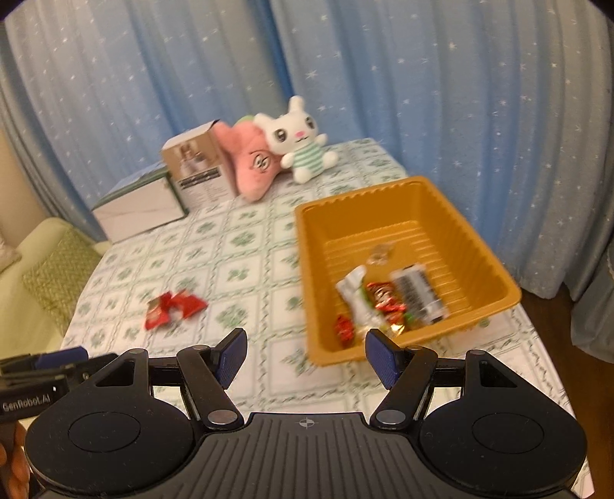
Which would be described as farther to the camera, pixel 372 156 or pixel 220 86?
pixel 220 86

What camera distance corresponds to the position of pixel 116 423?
4.7 centimetres

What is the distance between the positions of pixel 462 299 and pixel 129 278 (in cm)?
61.0

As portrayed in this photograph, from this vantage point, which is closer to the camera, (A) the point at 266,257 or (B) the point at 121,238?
(A) the point at 266,257

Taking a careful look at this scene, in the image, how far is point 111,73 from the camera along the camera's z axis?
2.178ft

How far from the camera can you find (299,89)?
66.6 cm

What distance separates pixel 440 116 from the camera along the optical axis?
69.4cm

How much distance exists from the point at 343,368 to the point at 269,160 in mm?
494

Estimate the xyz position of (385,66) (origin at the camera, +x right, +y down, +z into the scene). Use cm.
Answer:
(22.2, -55.3, 63.4)

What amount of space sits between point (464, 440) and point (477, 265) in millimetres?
288

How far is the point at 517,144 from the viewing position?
0.688 meters

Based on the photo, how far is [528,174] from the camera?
0.741 metres

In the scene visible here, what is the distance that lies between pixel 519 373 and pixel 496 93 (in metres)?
0.792

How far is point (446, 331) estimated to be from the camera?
0.225 meters

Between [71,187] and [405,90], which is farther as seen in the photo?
[71,187]

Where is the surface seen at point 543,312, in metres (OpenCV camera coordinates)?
(1.060, 0.208, 0.941)

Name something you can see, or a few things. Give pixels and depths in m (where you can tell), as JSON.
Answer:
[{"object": "green cushion", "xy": [57, 276]}, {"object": "orange tray", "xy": [483, 245], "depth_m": 0.275}]

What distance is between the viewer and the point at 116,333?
1.395 ft
